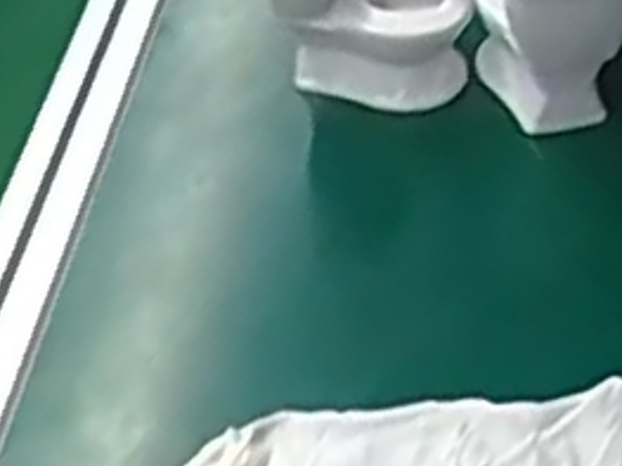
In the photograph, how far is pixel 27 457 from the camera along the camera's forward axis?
60.9cm

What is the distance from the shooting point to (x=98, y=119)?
2.572 feet

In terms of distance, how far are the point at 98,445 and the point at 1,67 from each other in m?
0.305

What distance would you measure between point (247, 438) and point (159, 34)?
0.293 m

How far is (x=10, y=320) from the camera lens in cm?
67.1

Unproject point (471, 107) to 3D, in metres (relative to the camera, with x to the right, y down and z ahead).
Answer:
(0.082, -0.064, 0.755)

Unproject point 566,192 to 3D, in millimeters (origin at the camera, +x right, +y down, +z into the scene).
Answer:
(130, -21, 747)

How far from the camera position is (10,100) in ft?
2.579

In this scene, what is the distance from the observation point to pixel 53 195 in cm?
74.5

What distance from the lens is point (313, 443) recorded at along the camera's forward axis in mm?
601

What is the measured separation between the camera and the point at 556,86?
716mm

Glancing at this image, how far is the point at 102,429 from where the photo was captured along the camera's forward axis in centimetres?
61.8

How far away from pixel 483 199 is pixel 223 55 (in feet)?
0.520

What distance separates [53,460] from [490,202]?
264 millimetres

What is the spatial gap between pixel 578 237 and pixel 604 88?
0.253 ft

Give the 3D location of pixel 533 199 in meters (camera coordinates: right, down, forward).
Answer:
(0.113, -0.017, 0.749)

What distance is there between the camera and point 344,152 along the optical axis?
76.1cm
